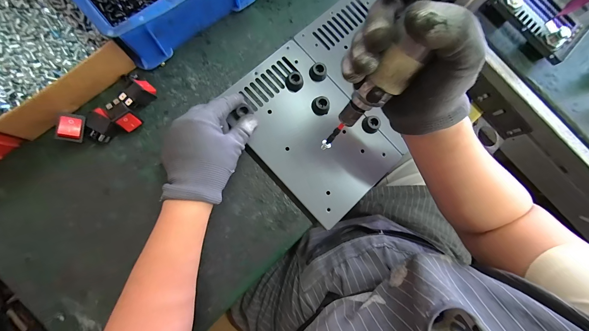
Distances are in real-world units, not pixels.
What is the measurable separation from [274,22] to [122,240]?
1.199 ft

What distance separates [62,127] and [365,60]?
0.34m

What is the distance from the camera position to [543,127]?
410 millimetres

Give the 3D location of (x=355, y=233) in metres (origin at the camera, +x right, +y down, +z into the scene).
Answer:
(0.102, 0.114, 0.418)

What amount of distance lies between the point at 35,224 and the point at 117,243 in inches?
3.81

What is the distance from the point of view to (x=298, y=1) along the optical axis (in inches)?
14.90

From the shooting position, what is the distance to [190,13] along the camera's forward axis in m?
0.31

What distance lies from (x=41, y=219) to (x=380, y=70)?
41.4cm

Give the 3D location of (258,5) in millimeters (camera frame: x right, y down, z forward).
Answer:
(-53, -239, 370)

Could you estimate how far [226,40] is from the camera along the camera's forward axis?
14.10 inches

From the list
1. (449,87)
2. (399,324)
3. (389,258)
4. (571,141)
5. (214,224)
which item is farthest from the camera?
(571,141)

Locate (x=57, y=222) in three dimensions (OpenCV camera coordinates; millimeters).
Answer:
(-291, 70, 304)

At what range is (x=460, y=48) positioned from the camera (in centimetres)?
14.9

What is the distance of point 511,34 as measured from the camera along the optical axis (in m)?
0.42

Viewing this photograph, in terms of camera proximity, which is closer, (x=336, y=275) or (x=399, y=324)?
(x=399, y=324)

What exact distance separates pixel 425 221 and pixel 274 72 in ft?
1.27

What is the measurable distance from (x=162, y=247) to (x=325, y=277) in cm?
22.2

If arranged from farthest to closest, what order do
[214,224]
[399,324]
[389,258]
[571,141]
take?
[571,141] > [389,258] > [214,224] > [399,324]

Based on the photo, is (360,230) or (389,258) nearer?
(389,258)

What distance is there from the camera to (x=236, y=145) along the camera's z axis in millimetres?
285

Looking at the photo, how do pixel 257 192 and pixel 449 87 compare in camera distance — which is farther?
pixel 257 192

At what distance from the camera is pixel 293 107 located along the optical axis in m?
0.34

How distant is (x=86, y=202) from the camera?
311mm
